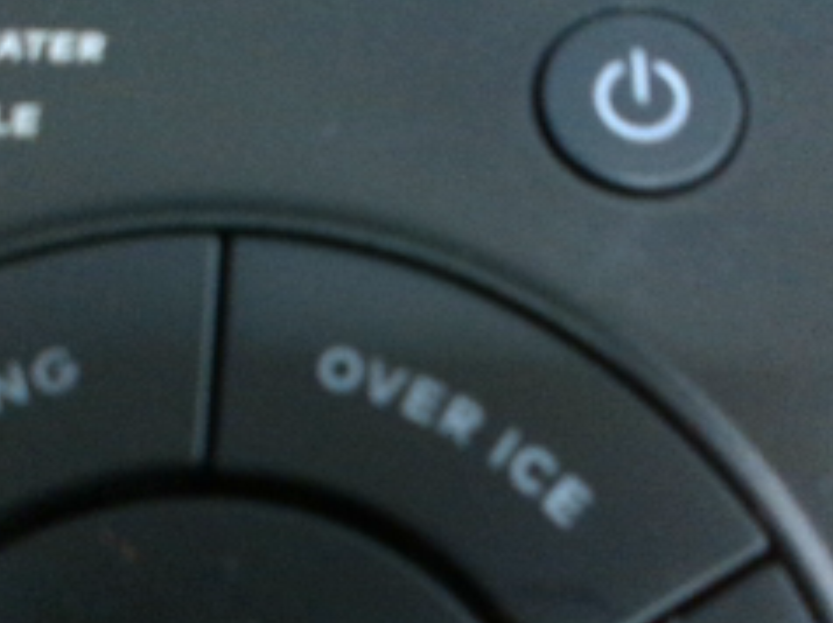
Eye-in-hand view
Where along the depth axis is the round power button, counting from the camera? (Unit: millimetres)
63
What would you say the width of the round power button is? (Unit: millimetres)
12
